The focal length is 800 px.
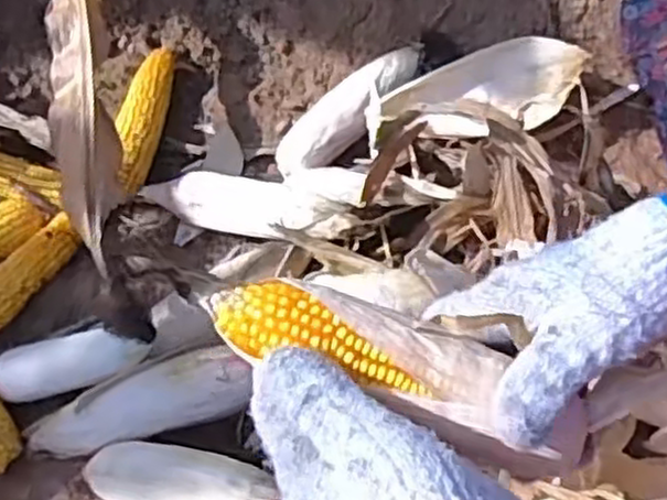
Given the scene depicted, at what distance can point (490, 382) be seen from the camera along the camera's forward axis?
36.1cm

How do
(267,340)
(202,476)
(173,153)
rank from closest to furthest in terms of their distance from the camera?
(267,340) < (202,476) < (173,153)

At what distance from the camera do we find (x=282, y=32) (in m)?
0.919

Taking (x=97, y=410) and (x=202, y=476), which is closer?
(x=202, y=476)

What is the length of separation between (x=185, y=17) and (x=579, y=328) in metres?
0.735

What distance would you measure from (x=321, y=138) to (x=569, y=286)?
1.683 ft

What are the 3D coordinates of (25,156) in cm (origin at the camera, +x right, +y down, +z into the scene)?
(-33.8, -10.3, 88.2)

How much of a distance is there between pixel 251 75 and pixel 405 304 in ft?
1.156

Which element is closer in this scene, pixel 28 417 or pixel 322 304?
pixel 322 304

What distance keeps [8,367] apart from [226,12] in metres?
0.461

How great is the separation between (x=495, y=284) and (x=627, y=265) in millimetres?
59

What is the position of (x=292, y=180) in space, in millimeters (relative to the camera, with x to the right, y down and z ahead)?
(-42, -72, 822)

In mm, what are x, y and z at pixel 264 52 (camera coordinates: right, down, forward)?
(-81, -230, 918)

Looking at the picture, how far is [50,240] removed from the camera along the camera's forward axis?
80.2cm

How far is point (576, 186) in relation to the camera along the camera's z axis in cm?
68.5

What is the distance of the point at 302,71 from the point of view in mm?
906

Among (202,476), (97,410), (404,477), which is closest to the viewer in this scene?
(404,477)

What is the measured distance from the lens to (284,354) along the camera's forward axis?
340 mm

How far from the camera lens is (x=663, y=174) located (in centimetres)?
83.0

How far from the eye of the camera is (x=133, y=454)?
0.695 m

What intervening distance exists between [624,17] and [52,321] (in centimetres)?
65.4

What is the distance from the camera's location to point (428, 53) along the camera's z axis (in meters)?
0.879
